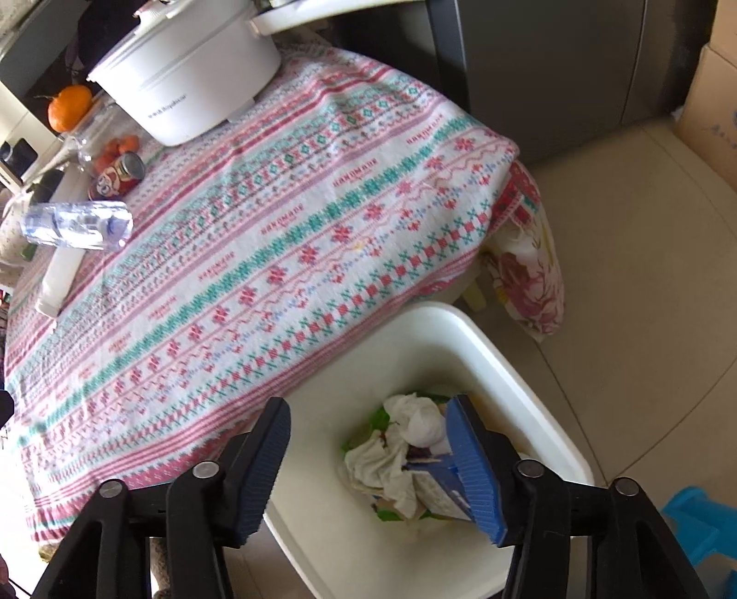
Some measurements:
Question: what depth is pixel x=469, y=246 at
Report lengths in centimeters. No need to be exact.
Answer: 22 cm

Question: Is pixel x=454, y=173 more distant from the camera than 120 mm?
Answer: yep

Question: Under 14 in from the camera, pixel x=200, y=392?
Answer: yep

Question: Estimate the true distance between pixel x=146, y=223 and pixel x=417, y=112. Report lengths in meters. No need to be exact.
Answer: 0.33 m

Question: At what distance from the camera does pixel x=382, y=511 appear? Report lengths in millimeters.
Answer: 391 mm

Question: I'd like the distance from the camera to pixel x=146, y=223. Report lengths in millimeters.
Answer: 344 mm

